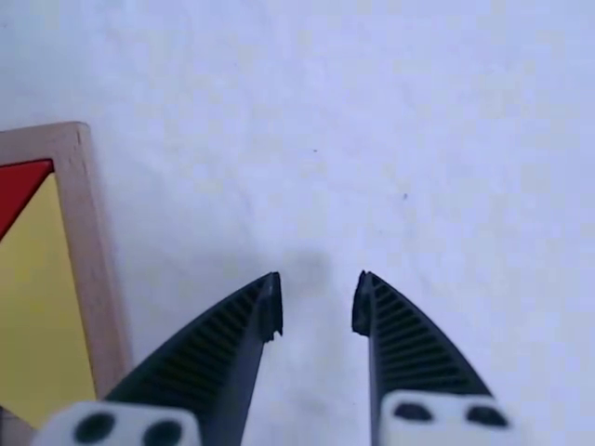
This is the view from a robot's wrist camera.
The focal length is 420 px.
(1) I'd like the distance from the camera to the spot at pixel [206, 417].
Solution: Around 82 millimeters.
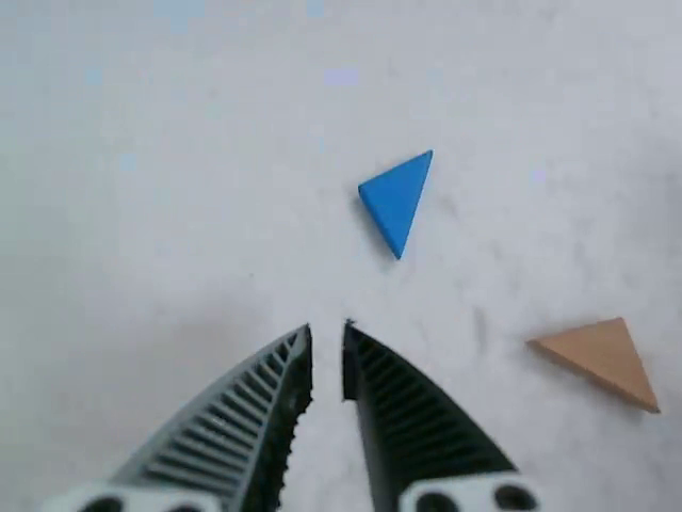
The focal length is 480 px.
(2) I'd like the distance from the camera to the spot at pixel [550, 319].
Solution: Around 176 millimeters.
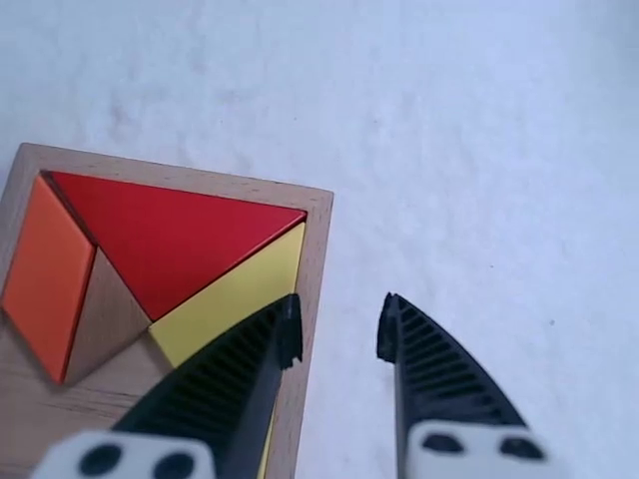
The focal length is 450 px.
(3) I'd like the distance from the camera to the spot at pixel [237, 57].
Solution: Around 191 millimeters.
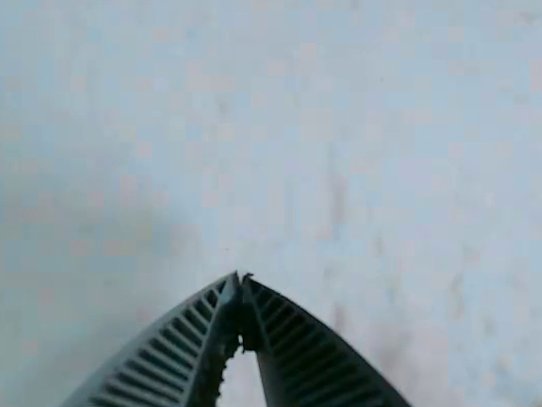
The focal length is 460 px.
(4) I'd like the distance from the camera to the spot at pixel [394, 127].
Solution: Around 167 millimeters.
